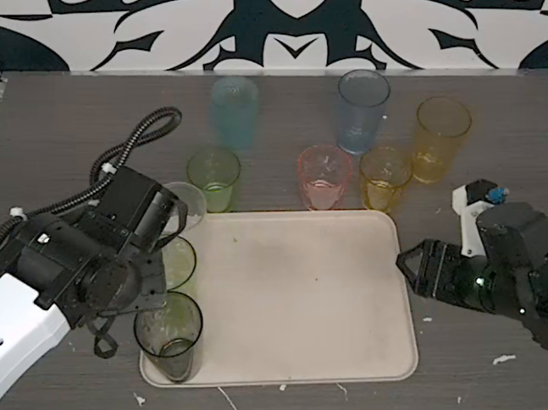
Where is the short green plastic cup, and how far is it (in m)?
(215, 172), 1.046 m
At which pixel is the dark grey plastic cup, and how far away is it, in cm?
(169, 336), 87.5 cm
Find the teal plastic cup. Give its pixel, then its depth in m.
(234, 97), 1.101 m
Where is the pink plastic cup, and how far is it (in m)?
(324, 172), 0.987 m
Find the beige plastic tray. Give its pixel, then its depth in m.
(288, 299), 0.948 m
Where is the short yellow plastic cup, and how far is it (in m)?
(386, 171), 1.041 m
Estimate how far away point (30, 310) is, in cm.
47.2
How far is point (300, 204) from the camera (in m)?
1.049
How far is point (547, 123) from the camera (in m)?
1.224
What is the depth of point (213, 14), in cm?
118.1
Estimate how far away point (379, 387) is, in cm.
87.1
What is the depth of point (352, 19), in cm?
119.9
